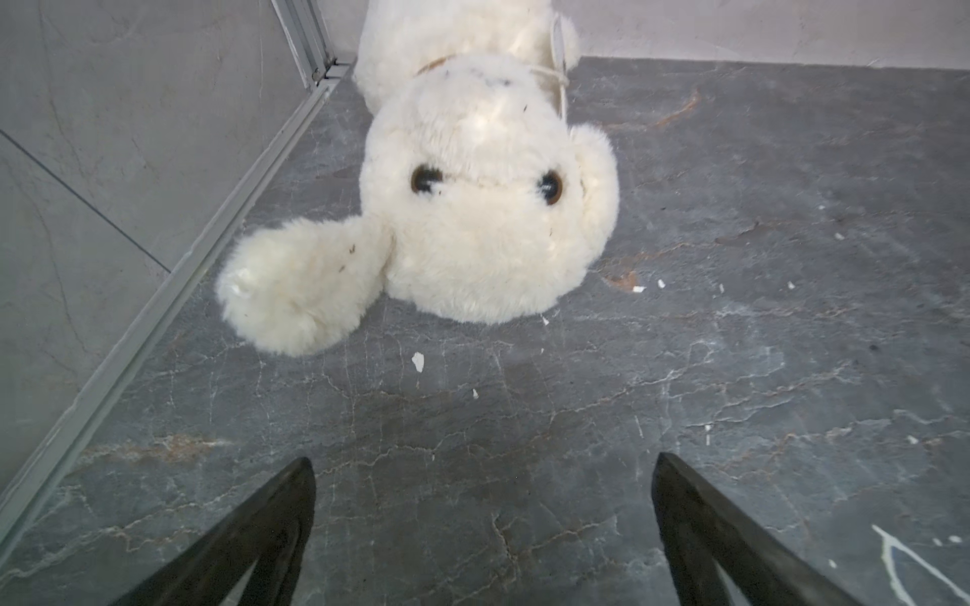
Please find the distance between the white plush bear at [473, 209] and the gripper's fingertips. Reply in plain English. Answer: Straight-line range from the fingertips to the white plush bear at [473, 209]: 0.093 m.
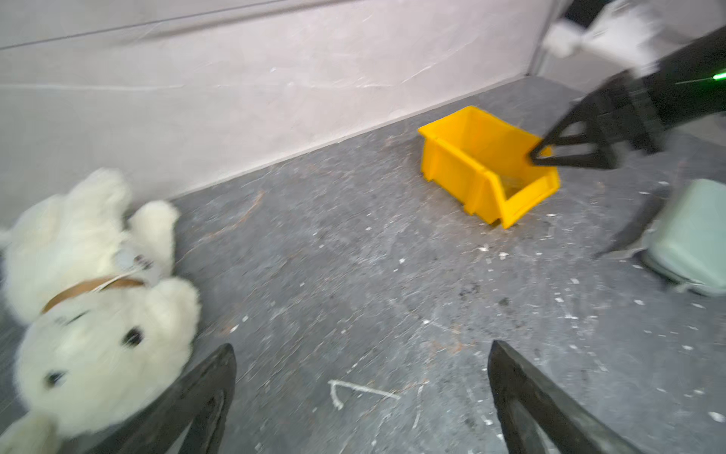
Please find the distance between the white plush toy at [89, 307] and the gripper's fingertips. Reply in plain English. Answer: Straight-line range from the fingertips to the white plush toy at [89, 307]: 0.263 m.
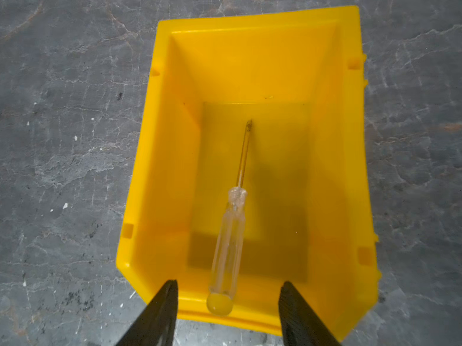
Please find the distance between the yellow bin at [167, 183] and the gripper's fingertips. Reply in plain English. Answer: Straight-line range from the fingertips to the yellow bin at [167, 183]: 0.075 m.
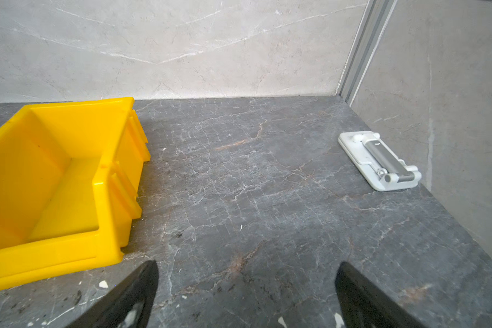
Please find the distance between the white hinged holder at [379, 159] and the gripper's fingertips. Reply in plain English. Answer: Straight-line range from the fingertips to the white hinged holder at [379, 159]: 0.255 m.
